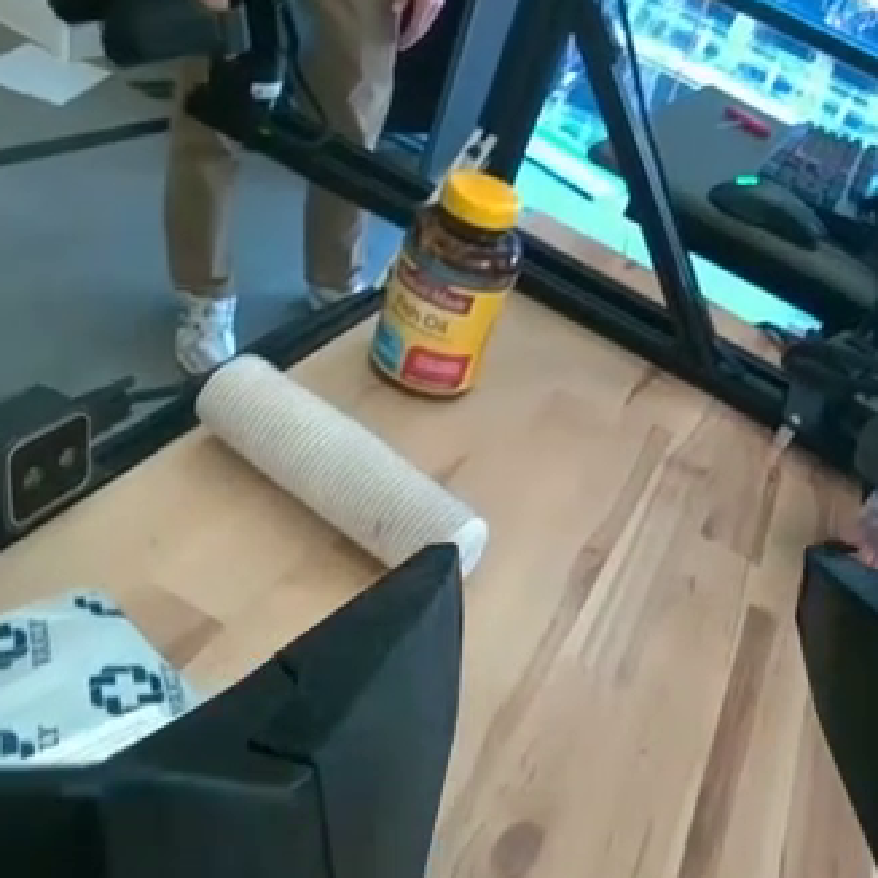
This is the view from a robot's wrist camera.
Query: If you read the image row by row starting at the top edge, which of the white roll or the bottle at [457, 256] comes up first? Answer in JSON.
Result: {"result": "the bottle"}
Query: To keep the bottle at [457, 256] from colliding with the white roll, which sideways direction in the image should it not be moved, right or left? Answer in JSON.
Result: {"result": "left"}
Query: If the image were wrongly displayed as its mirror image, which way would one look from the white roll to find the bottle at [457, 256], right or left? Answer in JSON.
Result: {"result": "left"}
